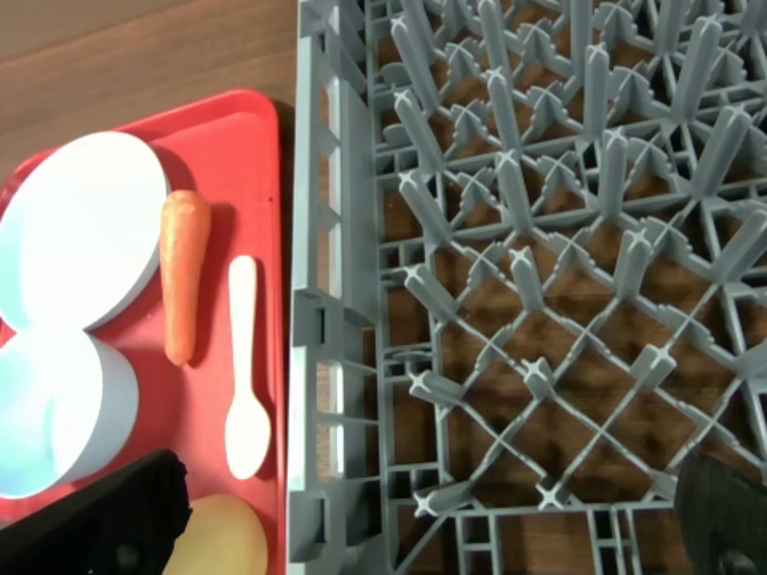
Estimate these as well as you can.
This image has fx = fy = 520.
Q: Give the distance from the end effector fingertips to the carrot.
A: I estimate 33.9 cm.
Q: Find: distance between gripper tips and the spoon.
A: The fingertips are 28.8 cm from the spoon.
Q: Does the end effector have to travel left to line up with the bowl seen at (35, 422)? (Y/N)
A: Y
Q: Need depth of the bowl from the camera.
A: Estimated at 39.0 cm.
